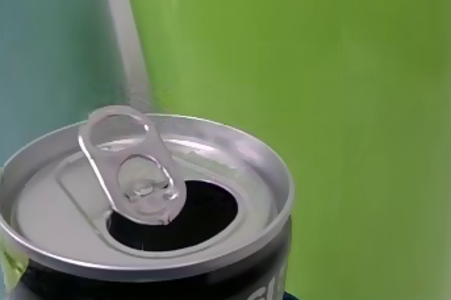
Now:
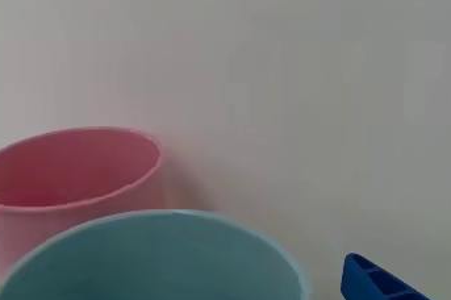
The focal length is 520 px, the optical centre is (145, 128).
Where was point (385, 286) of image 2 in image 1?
on the gripper
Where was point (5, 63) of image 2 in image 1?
out of view
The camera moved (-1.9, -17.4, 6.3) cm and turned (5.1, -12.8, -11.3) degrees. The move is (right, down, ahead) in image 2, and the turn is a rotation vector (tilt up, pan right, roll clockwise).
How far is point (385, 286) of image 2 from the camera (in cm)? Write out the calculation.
Match in image 1: it moves with the camera, so can't triangulate
Depth by eye: about 12.6 cm
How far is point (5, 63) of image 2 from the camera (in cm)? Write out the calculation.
Match in image 1: out of view, so can't triangulate
Depth by eye: about 64.4 cm
